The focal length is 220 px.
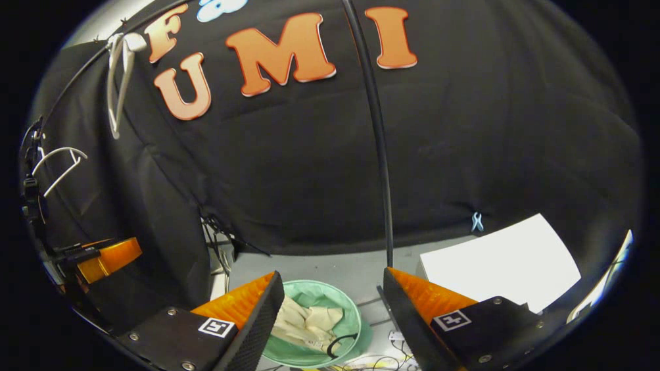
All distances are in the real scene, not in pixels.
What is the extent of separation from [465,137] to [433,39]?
20.69 inches

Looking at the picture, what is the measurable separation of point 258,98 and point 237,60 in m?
0.20

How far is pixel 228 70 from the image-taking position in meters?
0.64

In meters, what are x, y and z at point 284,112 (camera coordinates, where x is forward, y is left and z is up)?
(0.770, 0.180, 0.325)

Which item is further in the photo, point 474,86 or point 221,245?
point 221,245

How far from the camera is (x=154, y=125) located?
29.12 inches

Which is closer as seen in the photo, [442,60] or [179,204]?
[442,60]

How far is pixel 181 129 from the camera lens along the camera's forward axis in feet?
2.59

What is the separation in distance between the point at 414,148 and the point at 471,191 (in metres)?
0.51

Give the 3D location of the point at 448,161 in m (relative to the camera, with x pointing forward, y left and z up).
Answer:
(0.904, -0.582, 0.127)

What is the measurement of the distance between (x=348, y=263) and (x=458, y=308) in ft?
4.09

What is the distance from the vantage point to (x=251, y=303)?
98 millimetres

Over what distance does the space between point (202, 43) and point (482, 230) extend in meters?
1.93

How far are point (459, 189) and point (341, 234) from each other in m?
0.76

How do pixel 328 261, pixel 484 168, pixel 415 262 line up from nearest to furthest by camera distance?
pixel 484 168 → pixel 415 262 → pixel 328 261

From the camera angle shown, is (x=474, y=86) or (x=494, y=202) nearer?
(x=474, y=86)

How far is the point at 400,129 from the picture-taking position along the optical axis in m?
0.81

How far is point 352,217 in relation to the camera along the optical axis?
3.790 feet

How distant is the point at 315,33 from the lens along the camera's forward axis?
0.56m

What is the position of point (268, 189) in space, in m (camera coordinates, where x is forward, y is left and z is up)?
(1.022, 0.308, -0.022)

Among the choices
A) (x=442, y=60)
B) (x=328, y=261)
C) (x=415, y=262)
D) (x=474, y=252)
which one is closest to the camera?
(x=474, y=252)

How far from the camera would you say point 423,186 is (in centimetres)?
99.8

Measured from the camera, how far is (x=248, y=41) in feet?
1.85
